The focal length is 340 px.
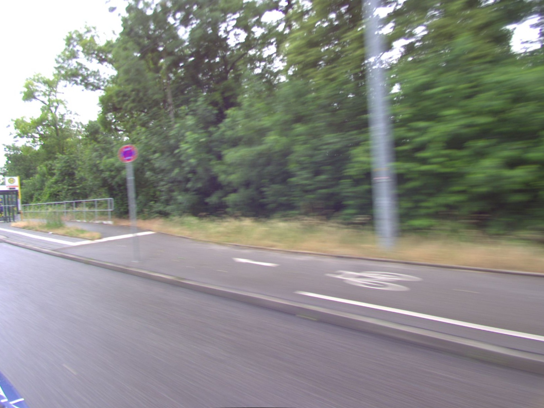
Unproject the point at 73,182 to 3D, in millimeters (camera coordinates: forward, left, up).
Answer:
(26833, 16071, 1711)

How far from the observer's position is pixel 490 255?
6166 mm

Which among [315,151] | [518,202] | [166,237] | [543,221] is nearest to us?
[543,221]

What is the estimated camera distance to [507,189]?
7.46 metres

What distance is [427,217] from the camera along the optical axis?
8.30 metres

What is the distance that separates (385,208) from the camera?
9025mm

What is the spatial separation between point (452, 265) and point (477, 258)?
1.69 ft

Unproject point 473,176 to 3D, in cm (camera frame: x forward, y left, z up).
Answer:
(829, -480, 63)

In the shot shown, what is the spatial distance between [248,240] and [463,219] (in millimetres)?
5582

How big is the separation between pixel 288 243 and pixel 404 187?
3149 millimetres

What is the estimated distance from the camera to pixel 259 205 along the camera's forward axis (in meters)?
14.1

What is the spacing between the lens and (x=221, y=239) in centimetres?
1067

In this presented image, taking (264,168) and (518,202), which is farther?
(264,168)

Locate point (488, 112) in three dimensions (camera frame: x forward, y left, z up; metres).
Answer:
(8.75, -5.43, 2.24)

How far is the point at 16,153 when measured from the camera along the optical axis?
45707mm

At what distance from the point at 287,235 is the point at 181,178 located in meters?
7.59

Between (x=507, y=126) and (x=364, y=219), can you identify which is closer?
(x=507, y=126)

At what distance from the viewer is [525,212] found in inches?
312

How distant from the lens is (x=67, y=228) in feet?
54.4

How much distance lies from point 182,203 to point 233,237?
609 cm

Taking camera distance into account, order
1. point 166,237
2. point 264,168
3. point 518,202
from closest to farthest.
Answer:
point 518,202 → point 166,237 → point 264,168

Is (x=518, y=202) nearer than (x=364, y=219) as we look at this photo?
Yes

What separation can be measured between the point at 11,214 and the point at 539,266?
114 feet
